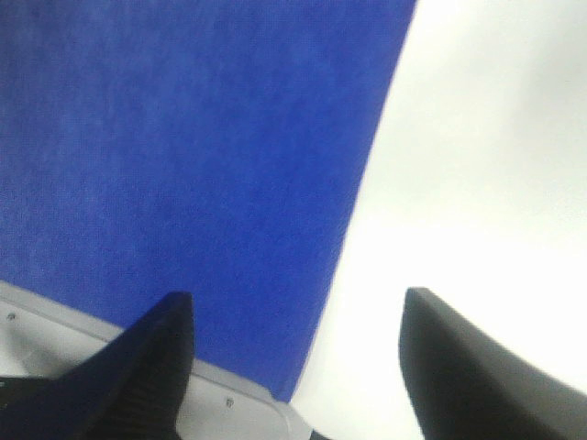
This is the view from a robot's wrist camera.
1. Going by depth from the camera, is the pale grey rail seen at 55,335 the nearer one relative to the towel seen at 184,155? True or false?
false
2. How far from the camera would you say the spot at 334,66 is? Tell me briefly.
It's about 8.9 in away.
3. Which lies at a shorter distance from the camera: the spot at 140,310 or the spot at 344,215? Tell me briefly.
Closer: the spot at 344,215
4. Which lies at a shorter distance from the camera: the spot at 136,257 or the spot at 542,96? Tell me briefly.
The spot at 542,96 is closer.
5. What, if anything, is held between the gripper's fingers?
Nothing is visibly held between the gripper's fingers.
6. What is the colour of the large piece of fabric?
Deep blue
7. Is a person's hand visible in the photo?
No, none is visible.
